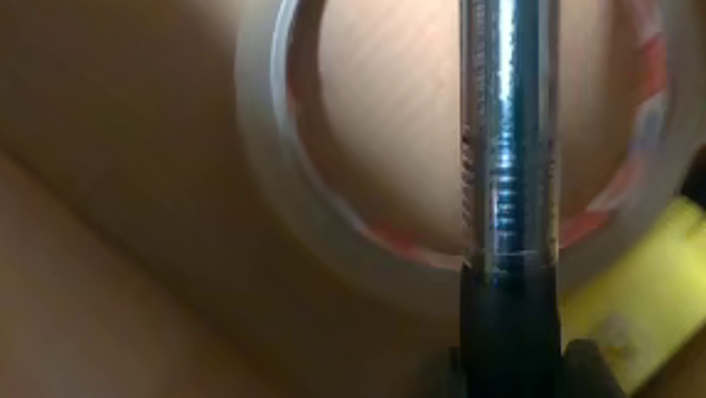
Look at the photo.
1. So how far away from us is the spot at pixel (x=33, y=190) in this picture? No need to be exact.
16 cm
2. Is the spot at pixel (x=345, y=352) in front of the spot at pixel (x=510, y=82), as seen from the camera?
no
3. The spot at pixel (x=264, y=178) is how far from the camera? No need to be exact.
17 cm
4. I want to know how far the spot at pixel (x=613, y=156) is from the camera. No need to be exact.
16 cm
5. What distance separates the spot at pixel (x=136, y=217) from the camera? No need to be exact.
17 cm
